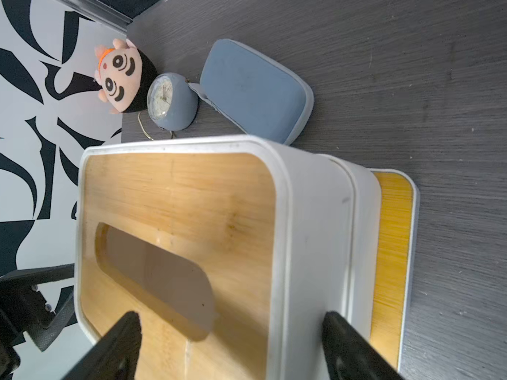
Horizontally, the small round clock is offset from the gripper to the left.
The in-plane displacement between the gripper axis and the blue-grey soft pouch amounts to 2.0 centimetres to the right and 4.9 centimetres up.
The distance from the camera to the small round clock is 38.6 centimetres.
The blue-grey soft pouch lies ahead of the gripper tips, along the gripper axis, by 25.1 centimetres.
